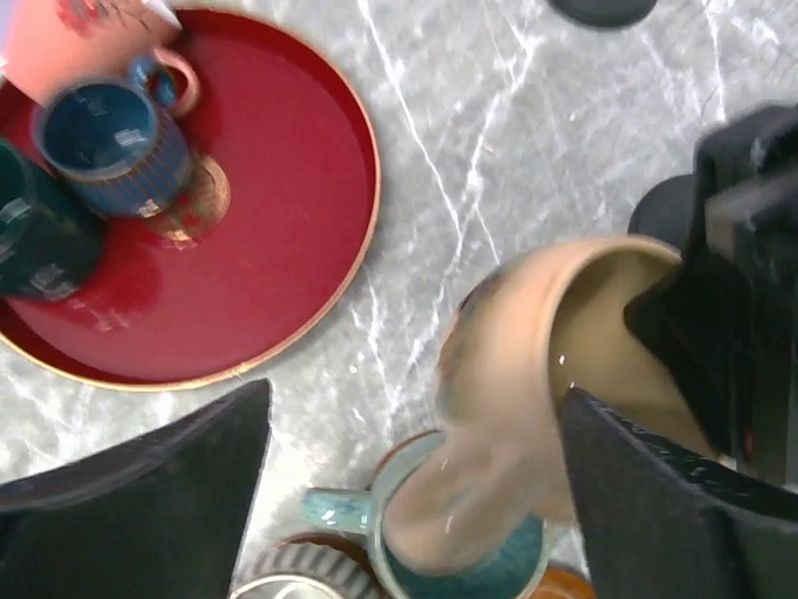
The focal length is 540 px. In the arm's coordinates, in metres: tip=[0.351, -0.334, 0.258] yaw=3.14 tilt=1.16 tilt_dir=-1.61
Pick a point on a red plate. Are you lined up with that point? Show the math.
Red plate: at (199, 291)
Going straight down, the gripper lands at: (403, 449)
Error right in the image: about -0.149 m
Error up in the image: about 0.110 m
Image right, in the arm's axes = (cos(yaw), sin(yaw)) = (cos(3.14), sin(3.14)) = (-1.000, 0.002)
Image up, in the arm's axes = (-sin(yaw), cos(yaw)) = (-0.002, -1.000)
Move = error right * image right + error up * image up = -0.149 * (-1.000, 0.002) + 0.110 * (-0.002, -1.000) = (0.149, -0.110) m
New position = tip + move = (0.351, -0.334) + (0.149, -0.110) = (0.500, -0.444) m
Length of the move = sqrt(0.149^2 + (-0.110)^2) = 0.185 m
Lined up (within 0.02 m)? 0.185 >= 0.02, so no
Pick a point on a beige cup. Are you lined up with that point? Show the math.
Beige cup: at (539, 330)
Going straight down, the gripper lands at: (403, 449)
Error right in the image: about 0.035 m
Error up in the image: about 0.020 m
Image right, in the arm's axes = (cos(yaw), sin(yaw)) = (cos(3.14), sin(3.14)) = (-1.000, 0.002)
Image up, in the arm's axes = (-sin(yaw), cos(yaw)) = (-0.002, -1.000)
Move = error right * image right + error up * image up = 0.035 * (-1.000, 0.002) + 0.020 * (-0.002, -1.000) = (-0.035, -0.020) m
New position = tip + move = (0.351, -0.334) + (-0.035, -0.020) = (0.316, -0.354) m
Length of the move = sqrt((-0.035)^2 + (-0.020)^2) = 0.040 m
Lined up (within 0.02 m)? 0.040 >= 0.02, so no
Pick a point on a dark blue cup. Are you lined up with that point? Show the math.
Dark blue cup: at (132, 177)
Going straight down, the gripper lands at: (403, 449)
Error right in the image: about -0.179 m
Error up in the image: about 0.165 m
Image right, in the arm's axes = (cos(yaw), sin(yaw)) = (cos(3.14), sin(3.14)) = (-1.000, 0.002)
Image up, in the arm's axes = (-sin(yaw), cos(yaw)) = (-0.002, -1.000)
Move = error right * image right + error up * image up = -0.179 * (-1.000, 0.002) + 0.165 * (-0.002, -1.000) = (0.179, -0.165) m
New position = tip + move = (0.351, -0.334) + (0.179, -0.165) = (0.530, -0.499) m
Length of the move = sqrt(0.179^2 + (-0.165)^2) = 0.243 m
Lined up (within 0.02 m)? 0.243 >= 0.02, so no
